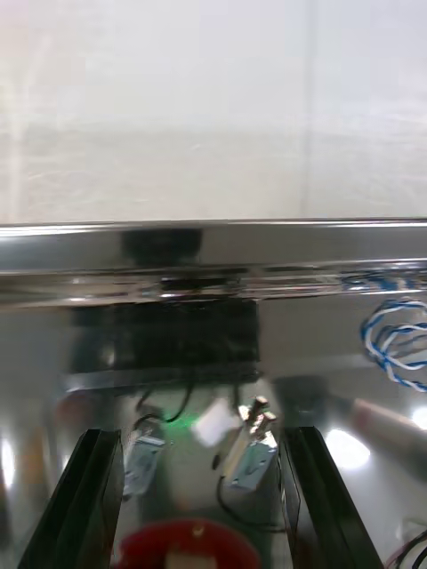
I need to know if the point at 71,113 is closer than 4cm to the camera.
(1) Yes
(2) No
2
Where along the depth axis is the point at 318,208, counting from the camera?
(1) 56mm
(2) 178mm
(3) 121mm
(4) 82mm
3
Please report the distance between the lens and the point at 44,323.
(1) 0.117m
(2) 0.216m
1
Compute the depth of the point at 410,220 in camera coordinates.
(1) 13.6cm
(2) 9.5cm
2
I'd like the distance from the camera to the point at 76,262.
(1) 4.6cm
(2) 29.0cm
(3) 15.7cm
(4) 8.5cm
4
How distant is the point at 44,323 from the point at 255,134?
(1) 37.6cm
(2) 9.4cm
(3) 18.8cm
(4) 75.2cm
2
